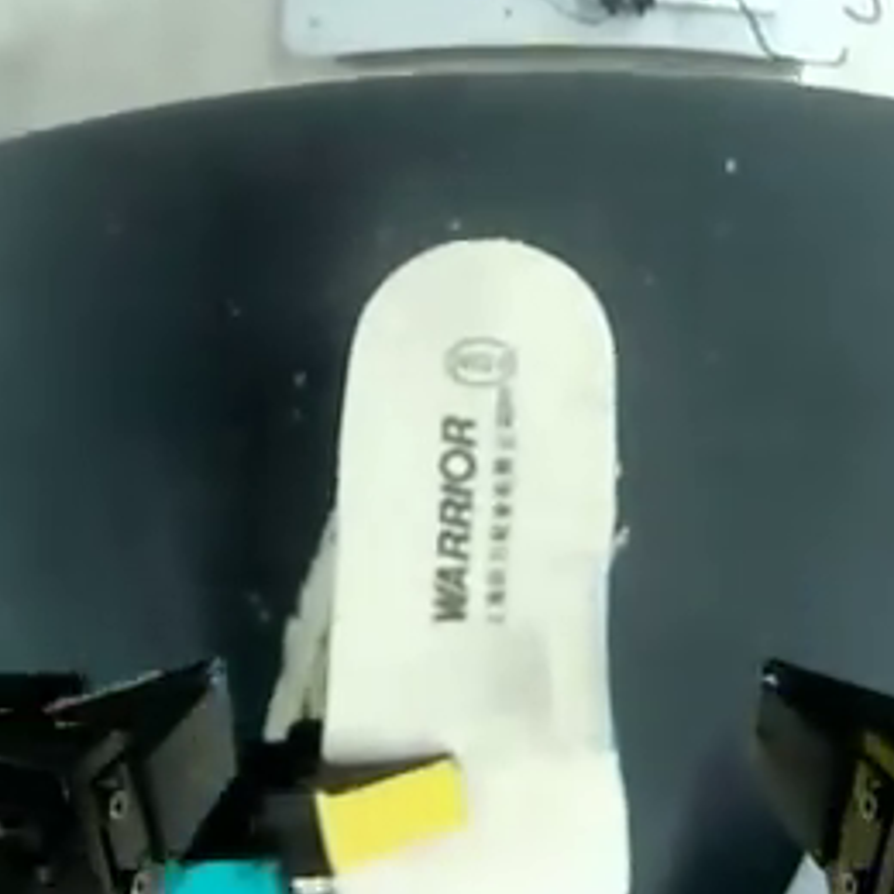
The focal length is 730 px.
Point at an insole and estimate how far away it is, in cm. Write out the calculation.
Position in the image: (479, 465)
Endpoints: (332, 650), (607, 642)
Apparent size = sqrt((607 - 332)**2 + (650 - 642)**2) = 275 px
Physical size ~ 6.8 cm
Distance from the camera = focal length * physical size / apparent size = 730 * 6.8 / 275 = 18.1 cm
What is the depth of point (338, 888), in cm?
17.4
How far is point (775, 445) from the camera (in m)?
0.316
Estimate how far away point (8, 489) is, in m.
0.382
